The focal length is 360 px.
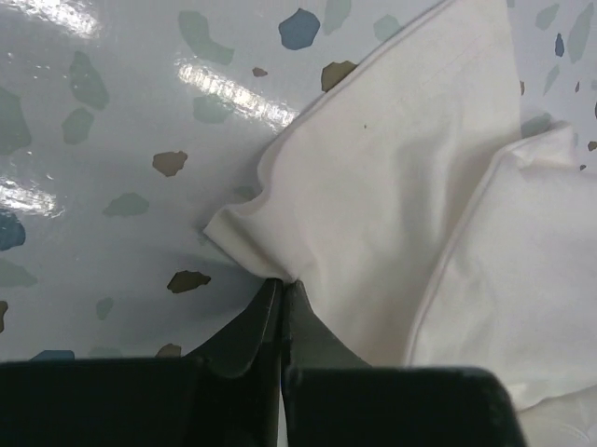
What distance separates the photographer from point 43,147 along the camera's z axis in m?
0.105

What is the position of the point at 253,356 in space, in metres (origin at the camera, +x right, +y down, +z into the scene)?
(-0.010, 0.026, 0.074)

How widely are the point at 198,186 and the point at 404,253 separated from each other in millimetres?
91

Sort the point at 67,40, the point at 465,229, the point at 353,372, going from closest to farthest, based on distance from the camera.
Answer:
the point at 353,372 → the point at 67,40 → the point at 465,229

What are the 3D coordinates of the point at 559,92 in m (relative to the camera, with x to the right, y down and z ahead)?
(0.133, -0.070, 0.188)

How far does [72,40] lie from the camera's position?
0.101 metres

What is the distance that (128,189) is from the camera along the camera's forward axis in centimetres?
11.8

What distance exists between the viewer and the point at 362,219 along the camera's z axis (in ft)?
0.503

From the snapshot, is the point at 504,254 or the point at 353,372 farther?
the point at 504,254

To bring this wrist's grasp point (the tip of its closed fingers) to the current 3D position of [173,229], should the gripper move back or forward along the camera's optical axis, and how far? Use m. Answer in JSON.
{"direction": "back", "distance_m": 0.021}

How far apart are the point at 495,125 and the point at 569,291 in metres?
0.089

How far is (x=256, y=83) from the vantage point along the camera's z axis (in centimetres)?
12.5

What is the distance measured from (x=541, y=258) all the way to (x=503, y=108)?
7.2 centimetres

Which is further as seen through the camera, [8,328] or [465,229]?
[465,229]

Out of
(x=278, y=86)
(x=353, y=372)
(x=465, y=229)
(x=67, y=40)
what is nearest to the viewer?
(x=353, y=372)

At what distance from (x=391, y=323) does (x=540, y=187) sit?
90mm

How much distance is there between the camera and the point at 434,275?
14.9 cm

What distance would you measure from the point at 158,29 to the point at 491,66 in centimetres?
13.9

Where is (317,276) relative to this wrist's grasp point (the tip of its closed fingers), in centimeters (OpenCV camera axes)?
(1.4, -0.4, 0.1)

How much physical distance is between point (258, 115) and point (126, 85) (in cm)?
4.3

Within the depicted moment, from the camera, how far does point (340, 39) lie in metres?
0.132

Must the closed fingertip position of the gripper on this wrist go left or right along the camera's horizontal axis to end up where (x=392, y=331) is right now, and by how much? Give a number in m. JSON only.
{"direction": "right", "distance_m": 0.047}

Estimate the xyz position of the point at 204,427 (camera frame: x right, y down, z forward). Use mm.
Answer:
(-11, 22, 40)

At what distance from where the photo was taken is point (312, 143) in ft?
0.448

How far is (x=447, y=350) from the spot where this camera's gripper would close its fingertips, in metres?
0.072

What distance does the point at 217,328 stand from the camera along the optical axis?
0.480ft

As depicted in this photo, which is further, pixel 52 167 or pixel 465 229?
pixel 465 229
